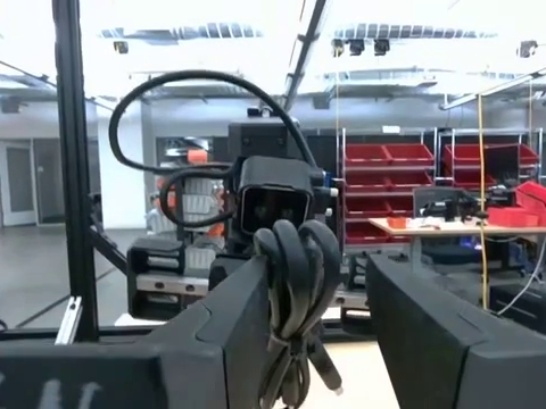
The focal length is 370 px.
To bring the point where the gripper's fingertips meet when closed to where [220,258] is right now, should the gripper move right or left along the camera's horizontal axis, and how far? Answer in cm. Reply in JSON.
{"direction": "left", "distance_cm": 4.6}

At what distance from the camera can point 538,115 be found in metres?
4.288

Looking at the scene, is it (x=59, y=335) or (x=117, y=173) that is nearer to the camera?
(x=59, y=335)

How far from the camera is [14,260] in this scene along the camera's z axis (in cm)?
397.5

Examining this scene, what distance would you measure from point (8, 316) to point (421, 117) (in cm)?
451.4

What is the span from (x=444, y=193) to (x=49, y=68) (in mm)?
3969

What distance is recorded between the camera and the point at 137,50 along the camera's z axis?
3.785 meters

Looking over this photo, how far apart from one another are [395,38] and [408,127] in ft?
3.452

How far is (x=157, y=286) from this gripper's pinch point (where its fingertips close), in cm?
17.1

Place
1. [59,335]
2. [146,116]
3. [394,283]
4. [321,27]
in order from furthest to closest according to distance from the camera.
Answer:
[146,116] → [321,27] → [59,335] → [394,283]

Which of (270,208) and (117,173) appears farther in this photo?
(117,173)

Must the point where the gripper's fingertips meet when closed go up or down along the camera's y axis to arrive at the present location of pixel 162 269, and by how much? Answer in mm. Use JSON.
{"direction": "down", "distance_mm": 26}

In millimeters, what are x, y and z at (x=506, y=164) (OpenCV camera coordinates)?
(2209, -381, 3403)

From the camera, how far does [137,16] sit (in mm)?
3336

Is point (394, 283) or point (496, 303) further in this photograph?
point (496, 303)

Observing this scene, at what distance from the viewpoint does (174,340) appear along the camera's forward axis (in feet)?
0.192

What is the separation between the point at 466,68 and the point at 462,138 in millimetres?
795

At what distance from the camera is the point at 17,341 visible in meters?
0.684

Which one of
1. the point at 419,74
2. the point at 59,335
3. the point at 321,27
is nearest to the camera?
the point at 59,335

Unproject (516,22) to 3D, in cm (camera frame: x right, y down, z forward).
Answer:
(235.3, -176.0, 346.4)

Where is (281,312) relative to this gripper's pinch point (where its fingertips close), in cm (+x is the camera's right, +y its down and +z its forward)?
(-1.0, 1.4, 0.2)

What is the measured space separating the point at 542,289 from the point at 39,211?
17.365 ft

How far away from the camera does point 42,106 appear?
4352 mm

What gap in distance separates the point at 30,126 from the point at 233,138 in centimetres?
499.3

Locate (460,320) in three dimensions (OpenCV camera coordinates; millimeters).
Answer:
(33, 21, 64)

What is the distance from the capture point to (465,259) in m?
2.915

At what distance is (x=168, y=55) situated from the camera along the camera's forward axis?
3856 mm
